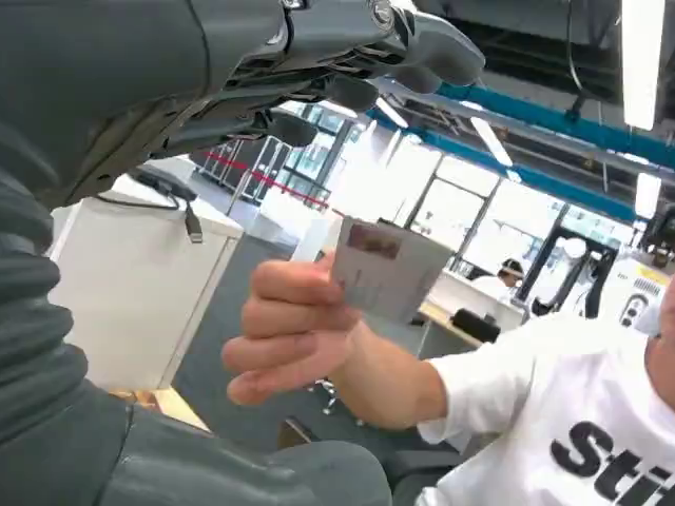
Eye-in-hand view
How long would a straight line from the surface at column 649, row 404 to the surface at column 624, row 455 be (centimetres)? Return JSON. -> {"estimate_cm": 7}
What's the range from the camera to the surface at column 587, row 443 (centimetres)? Return JSON. -> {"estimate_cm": 53}
Along the viewing direction, how far away is the surface at column 655, row 415 (centimetres)? Return JSON. -> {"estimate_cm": 50}
